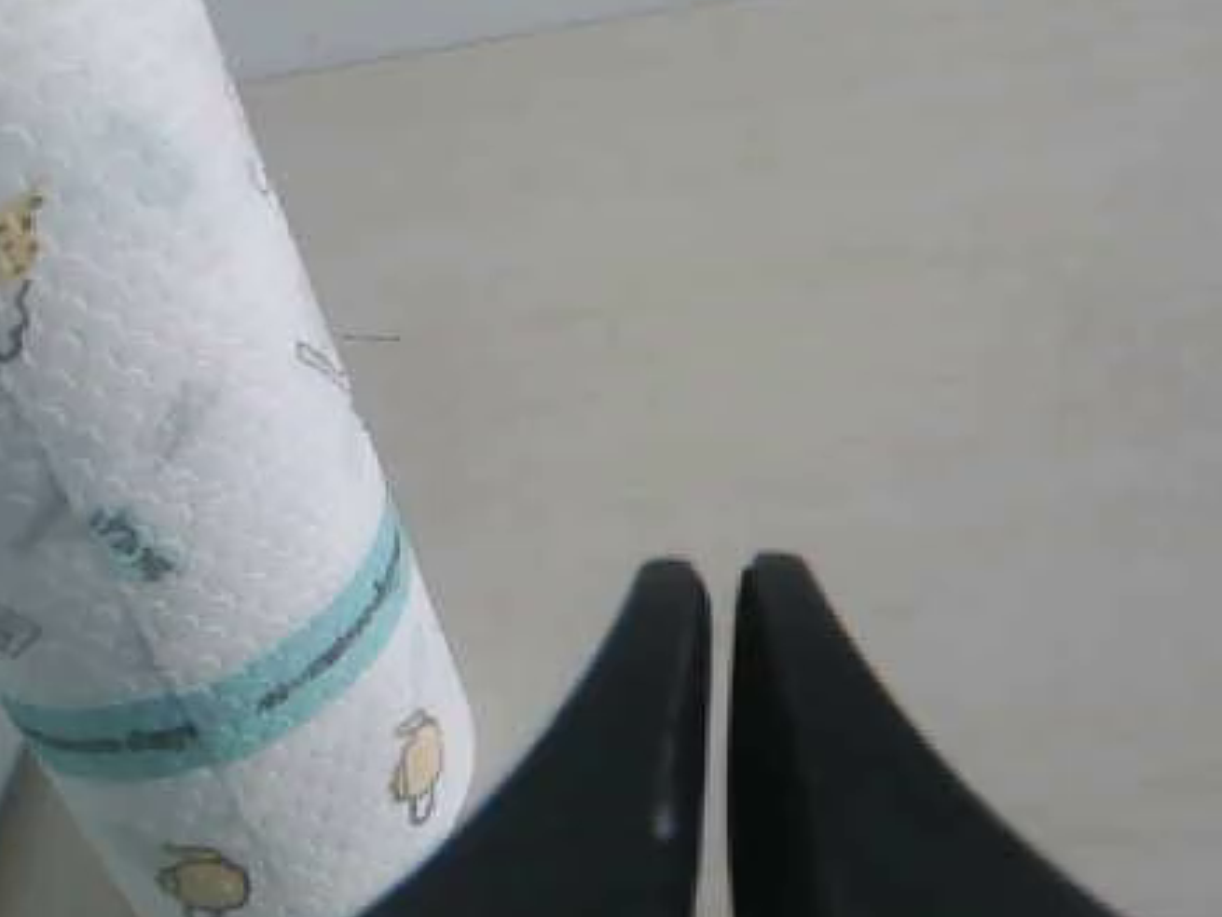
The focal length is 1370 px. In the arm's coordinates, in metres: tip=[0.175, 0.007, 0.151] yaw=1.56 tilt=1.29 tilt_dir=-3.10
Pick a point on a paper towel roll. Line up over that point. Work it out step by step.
Paper towel roll: at (99, 423)
Going straight down, the gripper lands: below the image
Offset right in the image ≈ -0.109 m
Offset up in the image ≈ 0.090 m
Image right, in the arm's axes = (cos(yaw), sin(yaw)) = (cos(1.56), sin(1.56)) = (0.011, 1.000)
Image up, in the arm's axes = (-sin(yaw), cos(yaw)) = (-1.000, 0.011)
Move = offset right × image right + offset up × image up = -0.109 × (0.011, 1.000) + 0.090 × (-1.000, 0.011) = (-0.091, -0.108) m
Target = tip + move = (0.175, 0.007) + (-0.091, -0.108) = (0.084, -0.101) m
Distance to move = √((-0.091)² + (-0.108)²) = 0.141 m
Lined up before moving (within 0.02 m)? 0.141 ≥ 0.02, so no
